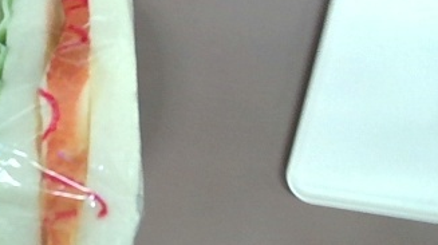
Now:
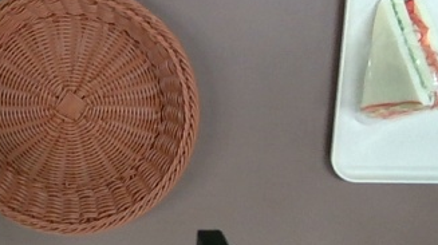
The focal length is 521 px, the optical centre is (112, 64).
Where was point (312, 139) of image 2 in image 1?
[269, 148]
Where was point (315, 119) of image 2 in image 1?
[276, 126]
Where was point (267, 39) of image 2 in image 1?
[232, 27]
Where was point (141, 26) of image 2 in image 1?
out of view
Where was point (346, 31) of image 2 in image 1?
[327, 30]
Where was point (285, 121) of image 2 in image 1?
[242, 123]
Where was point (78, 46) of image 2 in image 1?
hidden
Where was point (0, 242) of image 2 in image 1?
out of view
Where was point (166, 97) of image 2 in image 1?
hidden
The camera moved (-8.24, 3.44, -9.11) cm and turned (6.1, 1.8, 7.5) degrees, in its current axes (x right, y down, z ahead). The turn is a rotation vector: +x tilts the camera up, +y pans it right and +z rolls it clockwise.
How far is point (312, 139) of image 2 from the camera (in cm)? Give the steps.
Match in image 1: (269, 148)
Lens distortion: small
Corrected for the turn = (269, 148) rotated by (-6.1, -1.8, -7.5) degrees = (268, 184)
Disparity in y = 184 - 139 = 45 px
Pixels from centre = 184 - 64 = 120 px
Depth = (focal length * move down - pixels from centre * move ahead) / disparity = (521 * 3.44 - 120 * (-9.11)) / 45 = (1792.24 - (-1093.2)) / 45 = 2885.44 / 45 = 64.1 cm
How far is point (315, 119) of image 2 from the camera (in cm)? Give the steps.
Match in image 1: (276, 126)
Lens distortion: small
Corrected for the turn = (276, 126) rotated by (-6.1, -1.8, -7.5) degrees = (271, 161)
Disparity in x = 271 - 315 = -44 px
Pixels from centre = 271 - 112 = 159 px
Depth = (focal length * move right - pixels from centre * move ahead) / disparity = (521 * (-8.24) - 159 * (-9.11)) / (-44) = (-4293.04 - (-1448.49)) / (-44) = -2844.55 / (-44) = 64.6 cm
